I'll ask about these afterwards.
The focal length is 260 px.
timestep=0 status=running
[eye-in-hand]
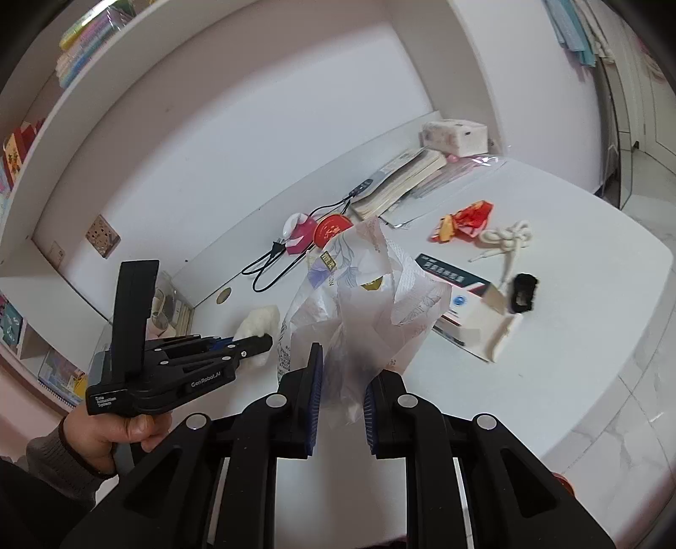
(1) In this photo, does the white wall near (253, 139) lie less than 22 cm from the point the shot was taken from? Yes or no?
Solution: no
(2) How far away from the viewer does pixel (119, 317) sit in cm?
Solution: 13 cm
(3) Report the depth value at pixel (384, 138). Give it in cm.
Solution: 51 cm
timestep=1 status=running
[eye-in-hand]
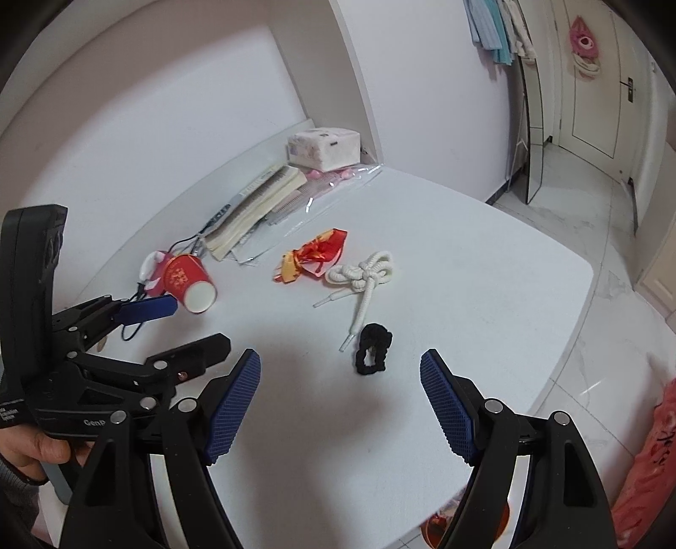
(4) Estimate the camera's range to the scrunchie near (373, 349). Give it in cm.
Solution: 23 cm
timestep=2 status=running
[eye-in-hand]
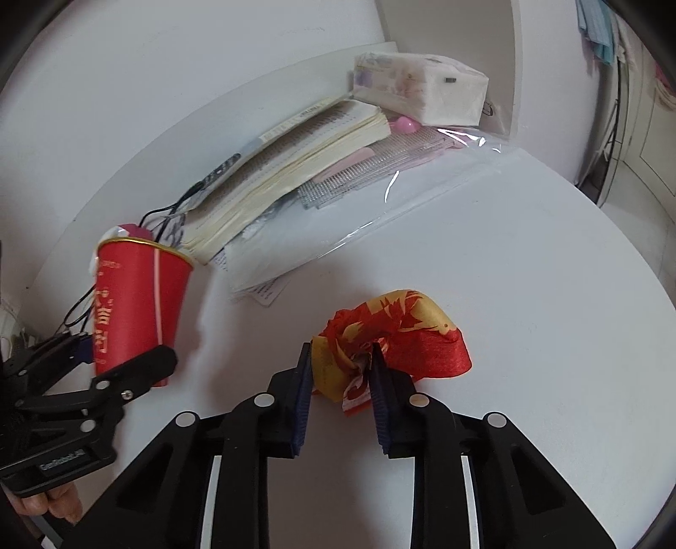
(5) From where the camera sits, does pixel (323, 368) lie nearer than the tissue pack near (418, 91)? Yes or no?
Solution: yes
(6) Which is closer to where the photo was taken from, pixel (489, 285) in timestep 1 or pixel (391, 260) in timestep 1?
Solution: pixel (489, 285) in timestep 1
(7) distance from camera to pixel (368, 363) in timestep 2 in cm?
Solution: 11 cm
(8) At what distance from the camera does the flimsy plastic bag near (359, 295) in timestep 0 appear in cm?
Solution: 11 cm
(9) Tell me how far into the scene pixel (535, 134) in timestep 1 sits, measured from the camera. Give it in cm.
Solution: 97 cm
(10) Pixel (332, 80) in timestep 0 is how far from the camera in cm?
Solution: 42 cm
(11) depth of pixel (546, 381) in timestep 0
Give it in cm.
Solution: 17 cm
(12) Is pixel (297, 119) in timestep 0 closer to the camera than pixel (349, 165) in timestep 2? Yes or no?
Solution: no
